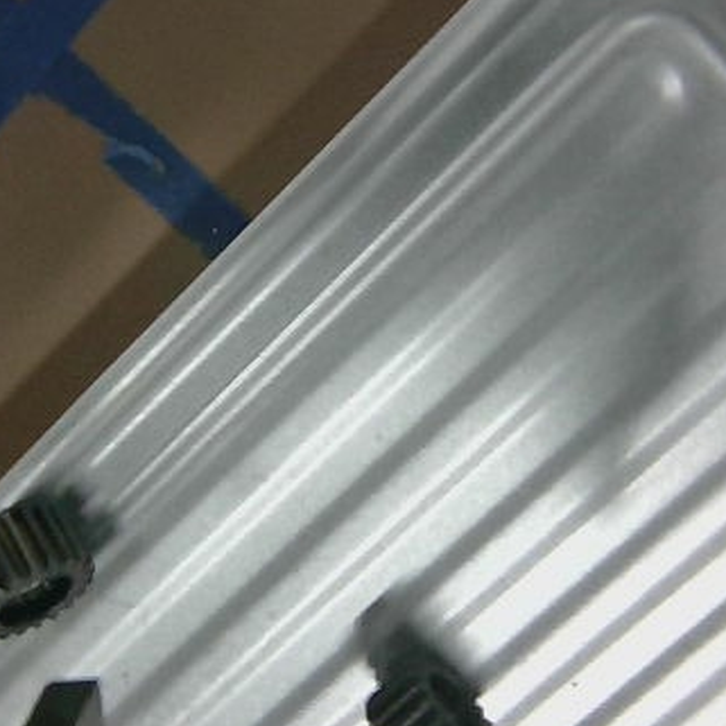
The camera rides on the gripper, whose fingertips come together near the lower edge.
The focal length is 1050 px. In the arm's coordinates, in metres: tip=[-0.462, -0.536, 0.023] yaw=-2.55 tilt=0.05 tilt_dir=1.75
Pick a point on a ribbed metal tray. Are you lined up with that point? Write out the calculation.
Ribbed metal tray: at (634, 353)
Spot straight below the gripper: (409, 628)
Error right in the picture: about 0.037 m
Error up in the picture: about 0.048 m
Picture right, in the arm's axes = (cos(yaw), sin(yaw)) = (cos(-2.55), sin(-2.55)) = (-0.830, -0.558)
Picture up, in the arm's axes = (-sin(yaw), cos(yaw)) = (0.558, -0.830)
Move = error right * picture right + error up * picture up = 0.037 * (-0.830, -0.558) + 0.048 * (0.558, -0.830) = (-0.004, -0.060) m
Target = tip + move = (-0.462, -0.536) + (-0.004, -0.060) = (-0.466, -0.596) m
Distance to move = sqrt((-0.004)^2 + (-0.060)^2) = 0.060 m
Lined up (within 0.02 m)? 0.060 >= 0.02, so no
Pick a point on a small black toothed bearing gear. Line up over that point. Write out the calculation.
Small black toothed bearing gear: at (21, 566)
Spot straight below the gripper: (409, 628)
Error right in the picture: about -0.061 m
Error up in the picture: about 0.018 m
Picture right, in the arm's axes = (cos(yaw), sin(yaw)) = (cos(-2.55), sin(-2.55)) = (-0.830, -0.558)
Picture up, in the arm's axes = (-sin(yaw), cos(yaw)) = (0.558, -0.830)
Move = error right * picture right + error up * picture up = -0.061 * (-0.830, -0.558) + 0.018 * (0.558, -0.830) = (0.061, 0.019) m
Target = tip + move = (-0.462, -0.536) + (0.061, 0.019) = (-0.401, -0.517) m
Distance to move = sqrt(0.061^2 + 0.019^2) = 0.064 m
Lined up already (within 0.02 m)? 0.064 >= 0.02, so no
